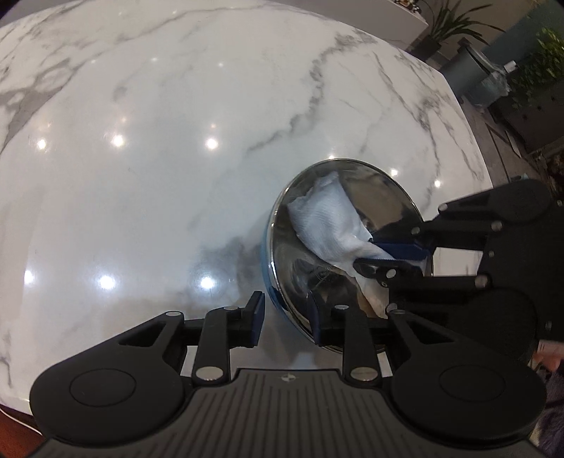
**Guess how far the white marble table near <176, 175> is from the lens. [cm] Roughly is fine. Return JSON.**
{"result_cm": 19}

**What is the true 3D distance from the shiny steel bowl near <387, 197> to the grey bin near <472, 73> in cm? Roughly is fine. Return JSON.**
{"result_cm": 173}

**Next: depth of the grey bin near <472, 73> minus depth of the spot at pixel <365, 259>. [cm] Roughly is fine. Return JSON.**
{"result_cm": 92}

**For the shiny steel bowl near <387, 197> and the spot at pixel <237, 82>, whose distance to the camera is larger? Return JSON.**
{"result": "spot at pixel <237, 82>"}

